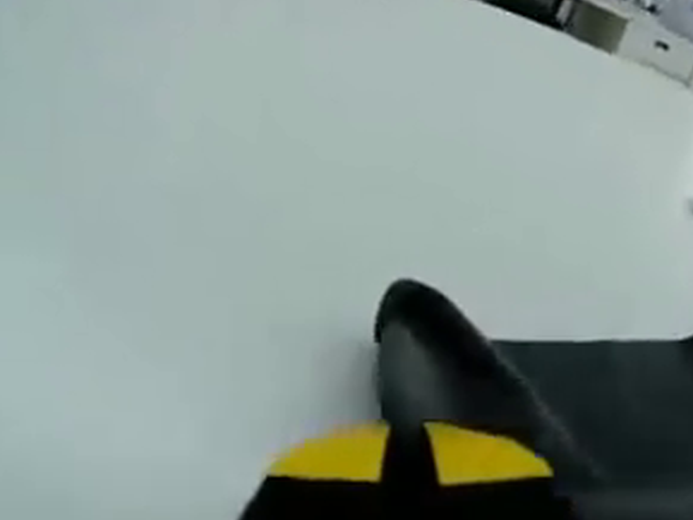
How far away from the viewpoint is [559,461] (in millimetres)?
163

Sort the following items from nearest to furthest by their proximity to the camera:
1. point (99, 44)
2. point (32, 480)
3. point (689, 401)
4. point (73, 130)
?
point (32, 480), point (689, 401), point (73, 130), point (99, 44)

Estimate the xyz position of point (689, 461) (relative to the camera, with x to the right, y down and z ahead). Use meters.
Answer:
(0.149, 0.095, 0.176)

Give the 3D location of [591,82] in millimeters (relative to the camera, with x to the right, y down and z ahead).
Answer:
(328, -238, 596)

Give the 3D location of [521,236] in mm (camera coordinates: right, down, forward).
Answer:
(103, -13, 286)

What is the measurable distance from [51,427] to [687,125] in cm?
77.2

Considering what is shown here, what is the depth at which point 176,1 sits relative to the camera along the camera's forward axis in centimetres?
47.6

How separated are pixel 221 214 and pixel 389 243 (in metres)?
0.085

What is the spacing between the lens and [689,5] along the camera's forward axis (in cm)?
213.6

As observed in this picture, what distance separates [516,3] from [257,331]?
318.8 centimetres

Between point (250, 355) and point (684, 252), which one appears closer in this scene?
point (250, 355)

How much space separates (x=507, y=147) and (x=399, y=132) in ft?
0.300

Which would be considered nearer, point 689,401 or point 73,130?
point 689,401

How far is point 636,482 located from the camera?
0.167m

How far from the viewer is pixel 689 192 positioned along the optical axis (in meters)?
0.406

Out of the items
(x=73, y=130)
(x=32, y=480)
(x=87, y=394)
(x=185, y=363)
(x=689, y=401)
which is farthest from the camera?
(x=73, y=130)

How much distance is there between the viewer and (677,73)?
1863mm

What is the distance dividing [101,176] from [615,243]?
31.7 cm

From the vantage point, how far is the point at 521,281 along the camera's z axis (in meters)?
0.254

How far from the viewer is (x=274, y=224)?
247 millimetres

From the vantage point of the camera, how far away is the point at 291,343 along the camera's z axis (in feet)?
0.646

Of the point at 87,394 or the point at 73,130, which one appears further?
the point at 73,130

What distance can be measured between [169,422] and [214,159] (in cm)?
16.2
